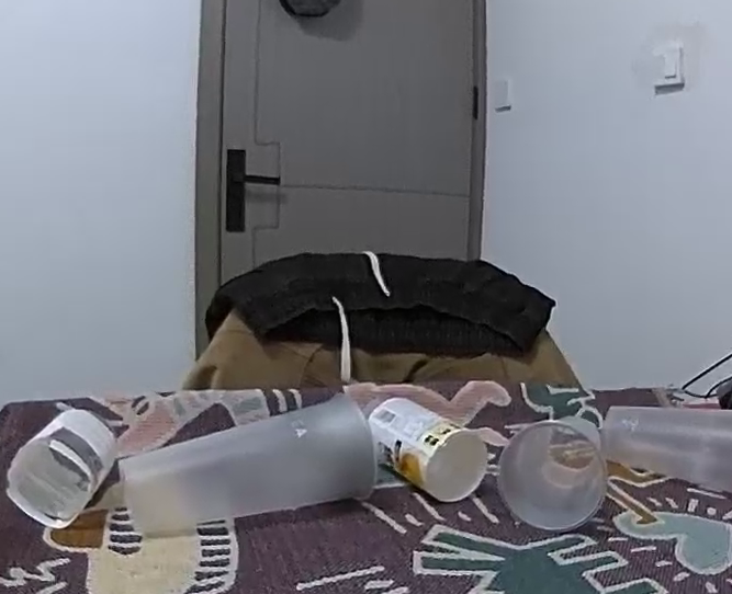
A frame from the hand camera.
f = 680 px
Where in the image do you see a white printed paper cup, and how far from the camera (in meters)?

column 426, row 448, 0.53 meters

i need the depth for the point at column 362, row 161
Use meters. Digits only.

2.02

